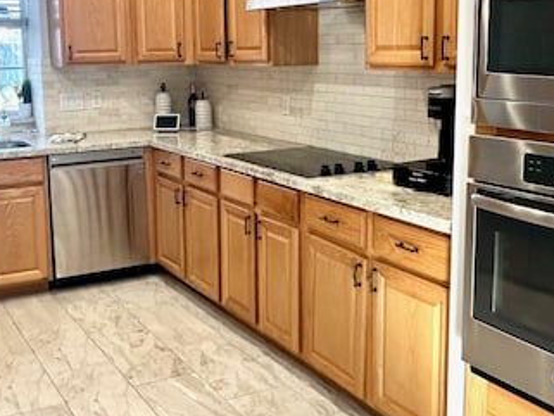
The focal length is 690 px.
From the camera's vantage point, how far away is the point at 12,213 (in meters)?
3.96

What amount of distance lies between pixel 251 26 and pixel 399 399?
2.06 metres

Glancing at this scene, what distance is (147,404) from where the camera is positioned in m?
2.96

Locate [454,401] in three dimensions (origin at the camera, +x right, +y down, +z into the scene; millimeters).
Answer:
(553, 599, 2305)

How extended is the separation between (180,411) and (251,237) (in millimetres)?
877

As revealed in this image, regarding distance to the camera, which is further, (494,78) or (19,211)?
(19,211)

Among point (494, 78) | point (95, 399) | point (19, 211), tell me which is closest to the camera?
point (494, 78)

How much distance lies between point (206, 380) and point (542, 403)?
1577 millimetres

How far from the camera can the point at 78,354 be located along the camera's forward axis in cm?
339

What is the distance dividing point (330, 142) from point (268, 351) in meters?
1.12

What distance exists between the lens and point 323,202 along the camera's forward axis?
2821 mm

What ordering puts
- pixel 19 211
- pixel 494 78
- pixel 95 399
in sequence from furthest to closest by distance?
pixel 19 211 > pixel 95 399 > pixel 494 78

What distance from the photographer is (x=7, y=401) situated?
9.72 ft

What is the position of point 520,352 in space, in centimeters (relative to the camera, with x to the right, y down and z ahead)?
(67, 39, 203)

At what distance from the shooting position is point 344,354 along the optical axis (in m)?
2.84

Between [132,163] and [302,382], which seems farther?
[132,163]

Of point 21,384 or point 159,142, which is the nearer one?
point 21,384

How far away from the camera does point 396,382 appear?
2596 millimetres

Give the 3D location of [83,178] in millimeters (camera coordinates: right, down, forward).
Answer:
(-1171, -179, 4097)

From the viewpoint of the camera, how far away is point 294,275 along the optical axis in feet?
10.1

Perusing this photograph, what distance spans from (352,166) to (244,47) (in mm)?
1068

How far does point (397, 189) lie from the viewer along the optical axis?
2.70m

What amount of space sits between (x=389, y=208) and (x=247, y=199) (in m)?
1.05
